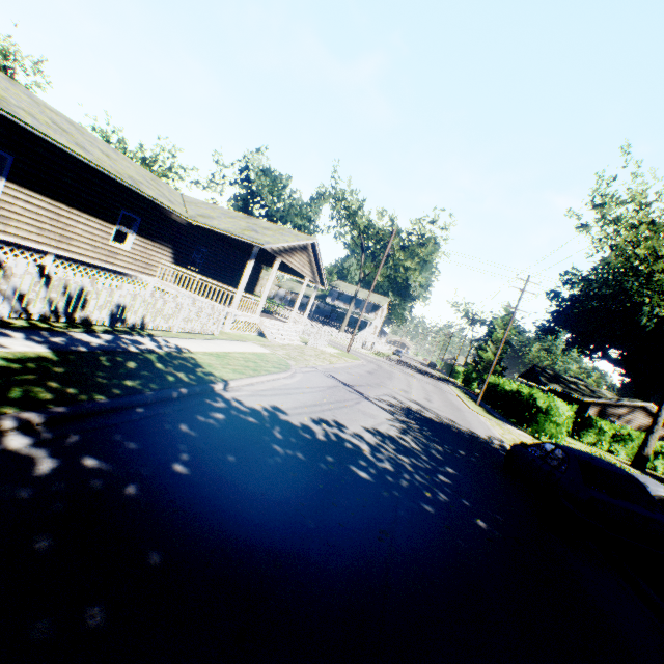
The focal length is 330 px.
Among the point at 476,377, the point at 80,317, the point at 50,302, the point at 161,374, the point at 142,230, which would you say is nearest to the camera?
the point at 161,374

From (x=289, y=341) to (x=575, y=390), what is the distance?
38680 mm

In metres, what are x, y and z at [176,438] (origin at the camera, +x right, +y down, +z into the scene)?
(-2.28, 1.57, 4.89)

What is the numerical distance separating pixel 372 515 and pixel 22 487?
13.4ft

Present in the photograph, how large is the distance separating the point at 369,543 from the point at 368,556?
26 centimetres

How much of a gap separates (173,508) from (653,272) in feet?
139

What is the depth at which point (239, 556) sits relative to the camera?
10.5 feet

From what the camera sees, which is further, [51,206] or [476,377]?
[476,377]

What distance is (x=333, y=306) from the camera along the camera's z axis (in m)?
57.9

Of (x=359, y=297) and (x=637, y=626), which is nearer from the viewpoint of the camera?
(x=637, y=626)

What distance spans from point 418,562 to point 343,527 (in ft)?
3.32

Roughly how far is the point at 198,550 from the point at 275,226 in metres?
19.7

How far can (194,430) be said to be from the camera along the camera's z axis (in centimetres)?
534

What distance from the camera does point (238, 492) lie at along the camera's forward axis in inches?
164

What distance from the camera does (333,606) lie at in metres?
3.05

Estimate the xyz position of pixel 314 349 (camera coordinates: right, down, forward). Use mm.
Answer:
(-1212, 1212, 23500)

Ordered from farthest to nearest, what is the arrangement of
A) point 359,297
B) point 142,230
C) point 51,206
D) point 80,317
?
point 359,297 → point 142,230 → point 51,206 → point 80,317

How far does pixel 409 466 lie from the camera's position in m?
7.48

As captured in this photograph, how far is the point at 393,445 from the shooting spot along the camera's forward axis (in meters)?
8.55

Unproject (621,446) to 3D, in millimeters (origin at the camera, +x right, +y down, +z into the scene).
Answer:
(28905, 11428, 33094)

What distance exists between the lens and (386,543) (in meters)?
4.32

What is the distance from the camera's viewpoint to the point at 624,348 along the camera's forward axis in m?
67.6

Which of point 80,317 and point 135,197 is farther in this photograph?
point 135,197
